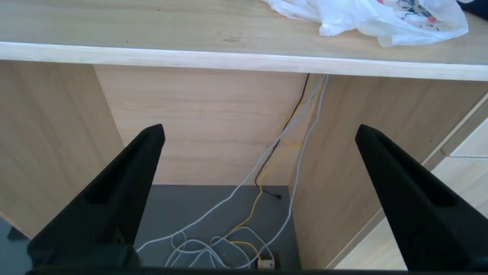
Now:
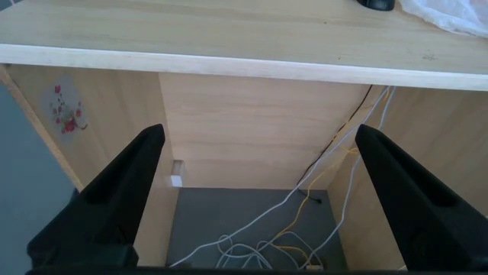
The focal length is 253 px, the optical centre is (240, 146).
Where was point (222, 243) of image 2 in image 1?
[174, 238]
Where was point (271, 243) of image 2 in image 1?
[225, 238]
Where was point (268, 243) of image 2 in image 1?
[222, 238]
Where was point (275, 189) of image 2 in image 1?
[234, 185]
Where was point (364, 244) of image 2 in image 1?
[310, 238]
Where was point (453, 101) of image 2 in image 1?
[364, 91]
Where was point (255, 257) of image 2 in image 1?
[207, 253]
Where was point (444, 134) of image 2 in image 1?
[359, 125]
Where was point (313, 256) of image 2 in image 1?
[263, 250]
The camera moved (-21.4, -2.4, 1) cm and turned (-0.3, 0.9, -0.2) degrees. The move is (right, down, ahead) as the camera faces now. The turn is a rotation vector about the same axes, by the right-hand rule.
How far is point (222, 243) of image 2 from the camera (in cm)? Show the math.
Match in image 1: (174, 238)
Lens distortion: small
With the camera's turn undone = (174, 238) rotated by (0.3, -0.9, 0.2) degrees = (170, 237)
Shift in x = 170 - 222 = -52 px
Pixels from centre = 170 - 240 = -70 px
Depth = (focal length × move right - pixels from centre × move ahead) / shift = (253 × (-21.4) - (-70) × 1) / (-52) = (-5414.2 - (-70)) / (-52) = -5344.2 / (-52) = 102.8 cm
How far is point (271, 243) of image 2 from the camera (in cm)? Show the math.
Match in image 1: (225, 238)
Lens distortion: small
With the camera's turn undone = (225, 238) rotated by (0.3, -0.9, 0.2) degrees = (221, 237)
Shift in x = 221 - 271 = -50 px
Pixels from centre = 221 - 240 = -19 px
Depth = (focal length × move right - pixels from centre × move ahead) / shift = (253 × (-21.4) - (-19) × 1) / (-50) = (-5414.2 - (-19)) / (-50) = -5395.2 / (-50) = 107.9 cm
